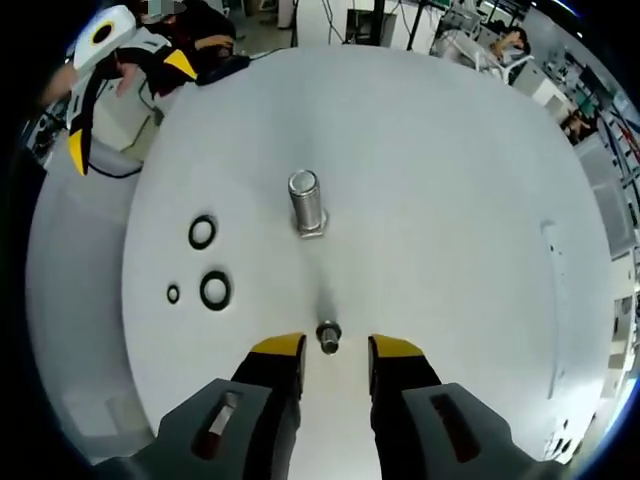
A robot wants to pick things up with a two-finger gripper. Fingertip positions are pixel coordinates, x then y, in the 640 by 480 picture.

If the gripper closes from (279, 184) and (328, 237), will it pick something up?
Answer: Yes

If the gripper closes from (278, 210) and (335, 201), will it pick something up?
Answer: Yes

